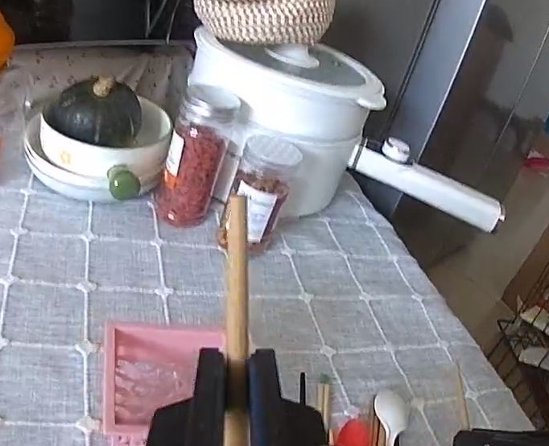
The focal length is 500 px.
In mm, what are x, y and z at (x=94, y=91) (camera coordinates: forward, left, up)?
(496, 192, 144)

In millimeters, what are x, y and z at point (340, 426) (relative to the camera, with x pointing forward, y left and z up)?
(377, -55, -164)

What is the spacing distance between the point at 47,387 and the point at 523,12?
0.860 m

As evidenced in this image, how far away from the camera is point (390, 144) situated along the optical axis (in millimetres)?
583

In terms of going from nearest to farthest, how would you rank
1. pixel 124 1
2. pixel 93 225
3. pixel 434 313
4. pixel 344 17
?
pixel 93 225 → pixel 434 313 → pixel 124 1 → pixel 344 17

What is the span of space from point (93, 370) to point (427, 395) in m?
0.300

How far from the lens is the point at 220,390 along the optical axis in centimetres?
9.8

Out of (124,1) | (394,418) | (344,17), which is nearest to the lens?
(394,418)

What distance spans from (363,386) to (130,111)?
0.368m

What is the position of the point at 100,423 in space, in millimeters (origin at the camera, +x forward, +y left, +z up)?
(313, 121, -141)

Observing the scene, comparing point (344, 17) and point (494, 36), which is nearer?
point (494, 36)

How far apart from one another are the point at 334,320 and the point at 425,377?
10.8cm

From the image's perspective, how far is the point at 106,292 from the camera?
41.6 cm

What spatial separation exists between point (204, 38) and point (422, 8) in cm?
33.9

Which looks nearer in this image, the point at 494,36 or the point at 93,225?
the point at 93,225

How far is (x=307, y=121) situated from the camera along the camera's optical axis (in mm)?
508

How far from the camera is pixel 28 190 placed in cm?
49.2

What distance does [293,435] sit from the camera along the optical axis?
8.5 centimetres

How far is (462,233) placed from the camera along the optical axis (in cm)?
123.5

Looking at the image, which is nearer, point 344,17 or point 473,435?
point 473,435

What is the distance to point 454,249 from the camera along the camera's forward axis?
1.274 metres

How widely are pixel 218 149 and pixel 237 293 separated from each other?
35.8 centimetres

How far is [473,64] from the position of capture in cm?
67.0
